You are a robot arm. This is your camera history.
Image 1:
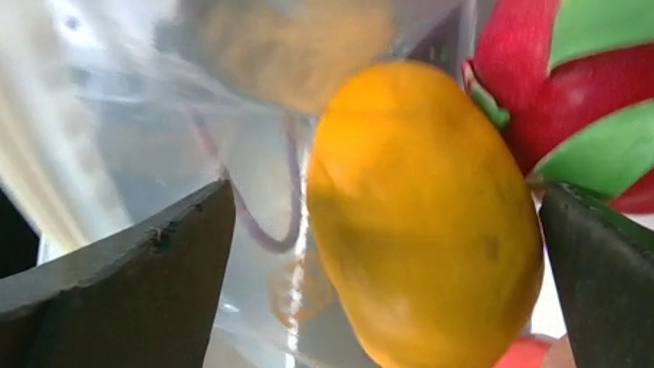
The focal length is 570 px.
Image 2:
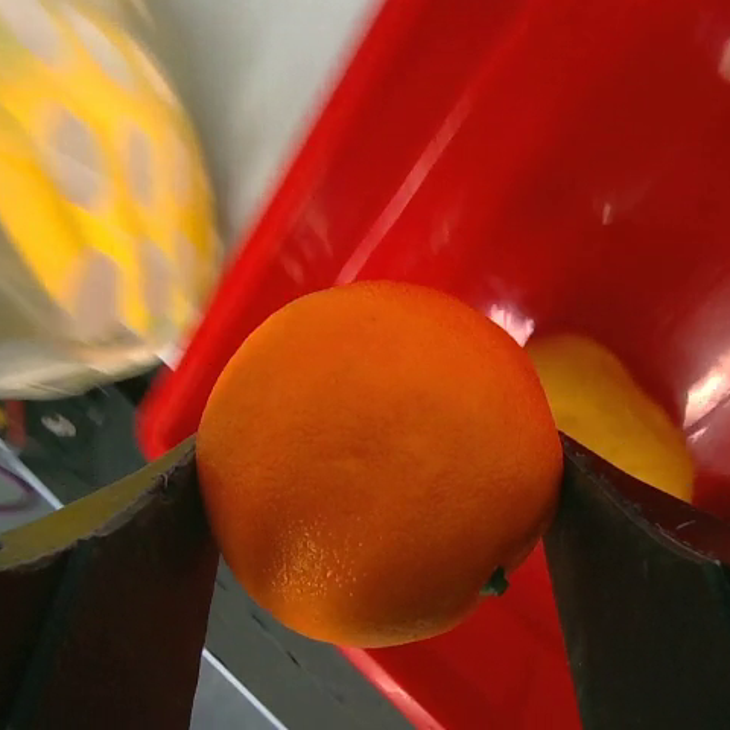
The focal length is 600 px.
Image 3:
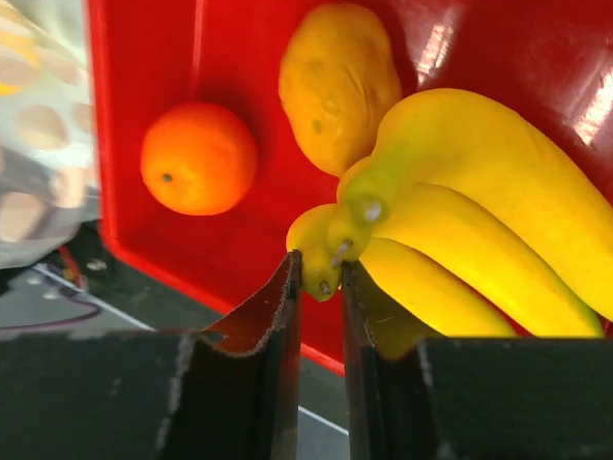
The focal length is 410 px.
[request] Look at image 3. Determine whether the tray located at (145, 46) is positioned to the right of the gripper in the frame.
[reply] No.
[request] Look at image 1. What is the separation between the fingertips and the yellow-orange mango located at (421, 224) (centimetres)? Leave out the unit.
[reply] 1.8
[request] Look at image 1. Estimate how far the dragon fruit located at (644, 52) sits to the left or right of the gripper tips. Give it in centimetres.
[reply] right: 5.9
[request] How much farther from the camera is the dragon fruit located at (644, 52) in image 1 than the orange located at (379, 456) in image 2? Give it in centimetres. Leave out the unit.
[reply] 2.3
